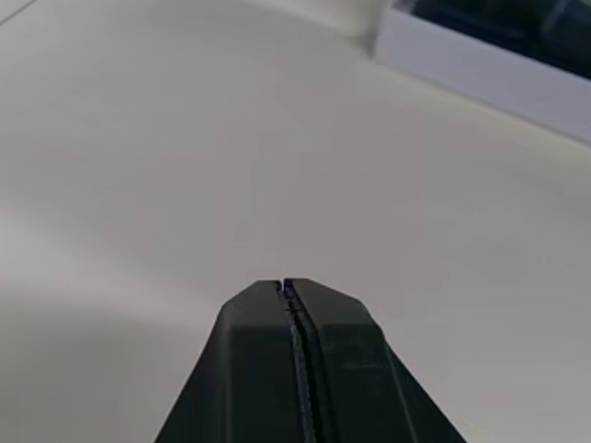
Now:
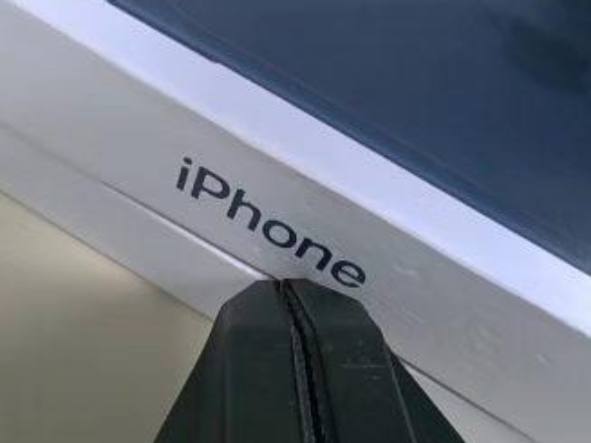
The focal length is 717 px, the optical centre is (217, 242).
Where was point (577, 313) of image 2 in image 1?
out of view
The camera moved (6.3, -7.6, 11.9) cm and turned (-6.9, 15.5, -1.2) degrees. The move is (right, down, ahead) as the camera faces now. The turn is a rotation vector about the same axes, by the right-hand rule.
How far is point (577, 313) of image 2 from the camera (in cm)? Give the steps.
Match in image 1: out of view, so can't triangulate
Estimated depth ~ 7.8 cm
